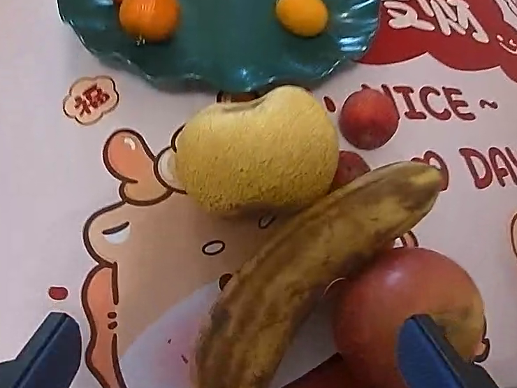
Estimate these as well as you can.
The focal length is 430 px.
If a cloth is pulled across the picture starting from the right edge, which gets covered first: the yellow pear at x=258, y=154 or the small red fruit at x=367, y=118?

The small red fruit

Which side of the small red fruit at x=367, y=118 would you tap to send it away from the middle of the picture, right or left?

Left

